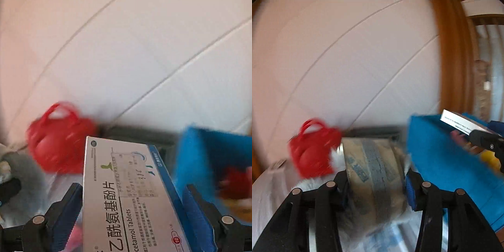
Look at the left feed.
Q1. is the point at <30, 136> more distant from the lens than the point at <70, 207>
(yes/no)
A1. Yes.

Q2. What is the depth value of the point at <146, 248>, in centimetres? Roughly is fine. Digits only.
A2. 7

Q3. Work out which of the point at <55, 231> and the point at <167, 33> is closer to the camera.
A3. point at <55, 231>

